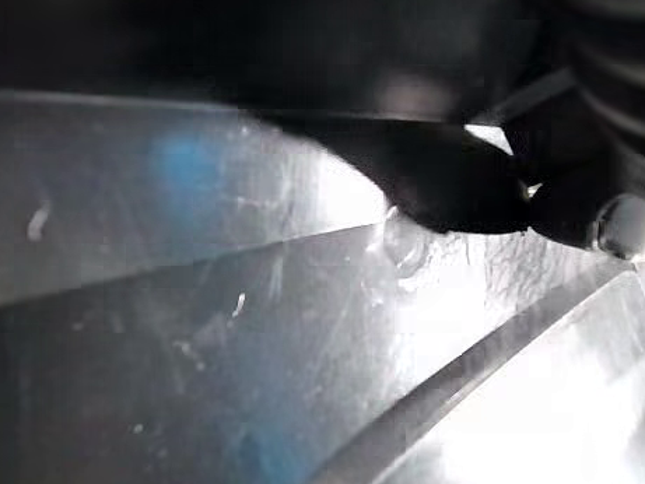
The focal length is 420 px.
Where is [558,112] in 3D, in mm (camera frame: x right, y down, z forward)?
(47, -26, 78)

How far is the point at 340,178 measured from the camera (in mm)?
86

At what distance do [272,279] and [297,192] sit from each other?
1.7 centimetres

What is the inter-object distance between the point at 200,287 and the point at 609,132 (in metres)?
0.065

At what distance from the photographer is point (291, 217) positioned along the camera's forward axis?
8.0 cm

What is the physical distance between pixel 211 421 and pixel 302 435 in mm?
16

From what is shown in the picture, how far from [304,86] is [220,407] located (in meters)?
0.055

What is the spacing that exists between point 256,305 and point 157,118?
0.111 ft

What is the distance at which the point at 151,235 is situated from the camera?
6.7 cm

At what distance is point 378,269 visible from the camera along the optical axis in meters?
0.089

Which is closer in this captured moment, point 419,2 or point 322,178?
point 419,2

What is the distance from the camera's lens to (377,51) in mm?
70

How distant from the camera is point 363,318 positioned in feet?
0.280

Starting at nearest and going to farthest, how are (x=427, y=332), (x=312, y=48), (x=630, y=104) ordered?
(x=630, y=104) < (x=312, y=48) < (x=427, y=332)

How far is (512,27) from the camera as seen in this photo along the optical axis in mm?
65

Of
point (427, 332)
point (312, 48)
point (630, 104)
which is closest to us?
point (630, 104)

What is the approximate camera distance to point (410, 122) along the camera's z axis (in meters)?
0.092

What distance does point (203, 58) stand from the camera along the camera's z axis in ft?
0.215

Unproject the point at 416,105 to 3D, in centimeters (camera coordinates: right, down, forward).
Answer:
(2.0, -2.9, 8.7)

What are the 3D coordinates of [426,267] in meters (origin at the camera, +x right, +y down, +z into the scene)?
(0.024, 0.006, 0.094)

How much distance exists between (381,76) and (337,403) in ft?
0.198

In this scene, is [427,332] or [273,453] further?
[427,332]
